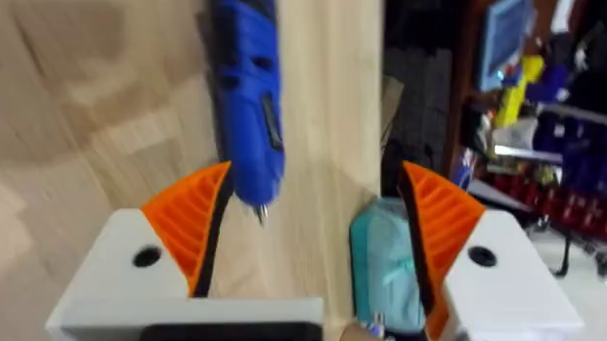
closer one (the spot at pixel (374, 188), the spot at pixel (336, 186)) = The spot at pixel (336, 186).
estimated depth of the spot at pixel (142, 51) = 14.0 centimetres.
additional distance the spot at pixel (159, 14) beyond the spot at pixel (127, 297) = 3.8 centimetres.
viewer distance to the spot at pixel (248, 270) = 26.6 centimetres.
